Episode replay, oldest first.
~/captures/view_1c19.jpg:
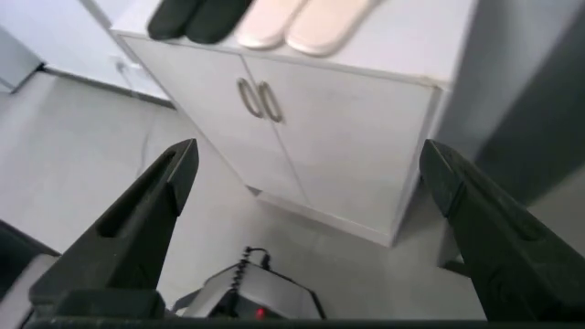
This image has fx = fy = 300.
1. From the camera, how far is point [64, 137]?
approx. 1.355 m
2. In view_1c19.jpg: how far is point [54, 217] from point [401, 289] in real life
approx. 1.370 m
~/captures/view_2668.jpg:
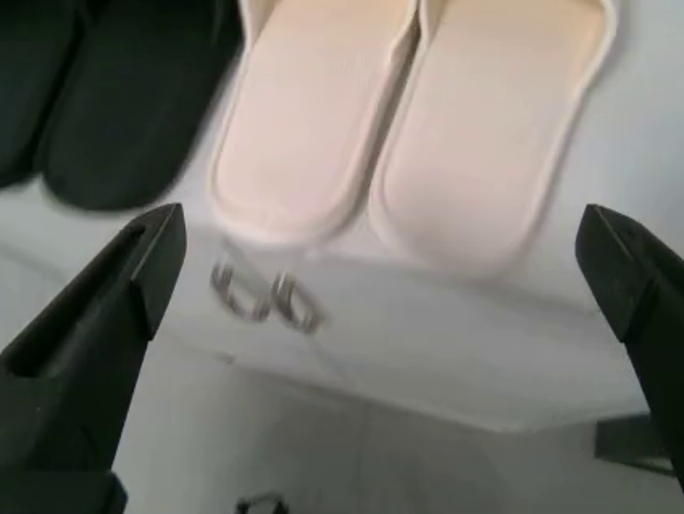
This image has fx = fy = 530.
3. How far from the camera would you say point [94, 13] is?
approx. 0.365 m
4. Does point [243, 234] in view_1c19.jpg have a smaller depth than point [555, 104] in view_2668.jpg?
no
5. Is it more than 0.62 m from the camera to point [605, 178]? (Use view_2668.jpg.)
no
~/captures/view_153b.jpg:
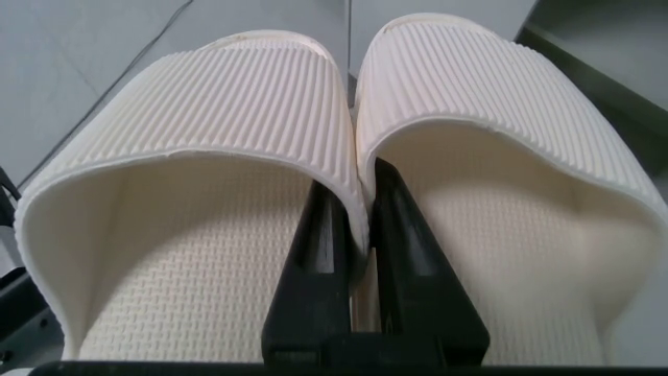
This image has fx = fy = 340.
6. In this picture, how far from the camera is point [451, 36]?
approx. 0.152 m
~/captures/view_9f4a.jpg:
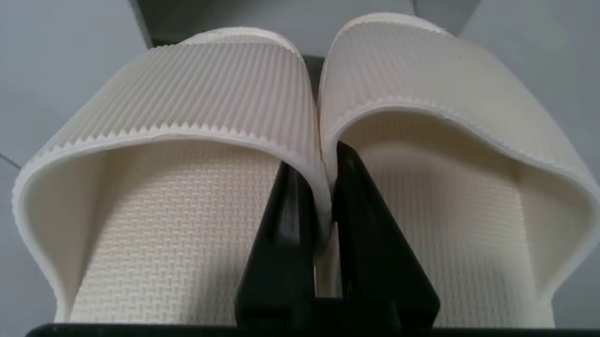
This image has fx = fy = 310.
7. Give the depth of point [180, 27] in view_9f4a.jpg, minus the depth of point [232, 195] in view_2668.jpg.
0.064 m
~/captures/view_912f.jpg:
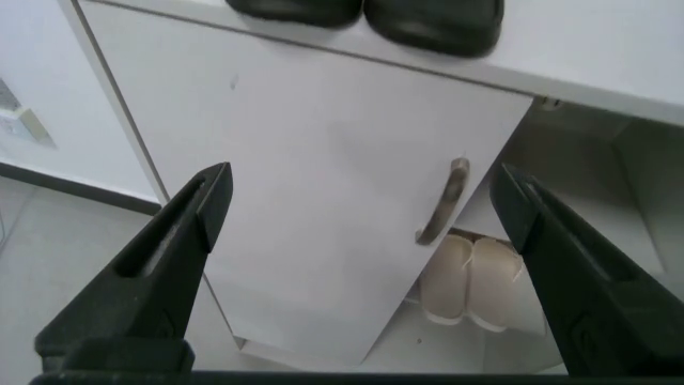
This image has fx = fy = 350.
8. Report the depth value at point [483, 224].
approx. 0.356 m
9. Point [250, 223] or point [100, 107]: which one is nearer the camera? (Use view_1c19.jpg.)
point [250, 223]
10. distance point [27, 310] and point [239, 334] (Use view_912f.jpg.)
approx. 0.475 m
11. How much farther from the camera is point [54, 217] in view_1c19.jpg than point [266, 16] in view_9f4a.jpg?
0.888 m
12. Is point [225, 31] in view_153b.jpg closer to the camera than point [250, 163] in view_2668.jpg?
no
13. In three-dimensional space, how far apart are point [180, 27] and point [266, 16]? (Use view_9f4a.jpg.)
approx. 0.103 m
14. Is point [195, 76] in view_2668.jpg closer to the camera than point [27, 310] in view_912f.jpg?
yes
